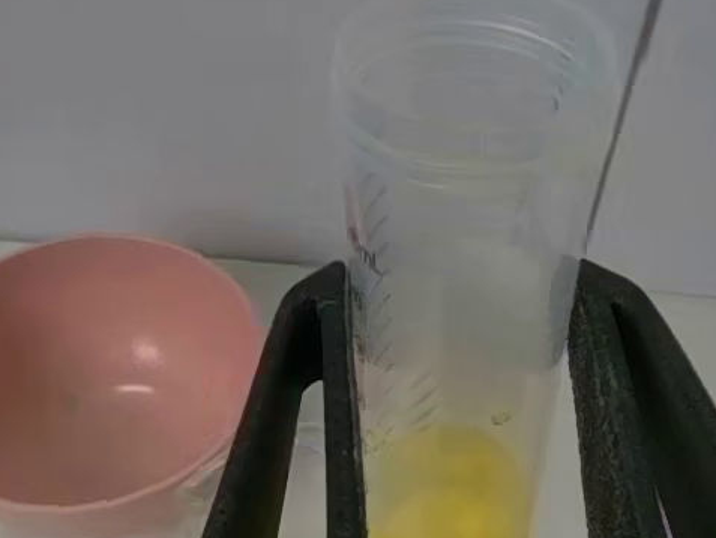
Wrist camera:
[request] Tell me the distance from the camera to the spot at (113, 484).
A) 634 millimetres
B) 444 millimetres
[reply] B
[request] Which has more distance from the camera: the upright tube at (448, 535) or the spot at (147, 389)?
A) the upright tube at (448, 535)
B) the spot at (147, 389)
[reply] B
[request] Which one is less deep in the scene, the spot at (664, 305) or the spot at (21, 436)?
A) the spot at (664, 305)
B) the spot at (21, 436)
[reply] B
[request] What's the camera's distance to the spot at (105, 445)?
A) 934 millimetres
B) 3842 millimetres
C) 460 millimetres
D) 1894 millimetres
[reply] C
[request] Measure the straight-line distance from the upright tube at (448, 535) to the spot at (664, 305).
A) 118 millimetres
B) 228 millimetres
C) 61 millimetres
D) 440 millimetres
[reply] D
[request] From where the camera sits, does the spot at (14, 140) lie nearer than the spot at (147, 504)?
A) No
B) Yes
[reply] A
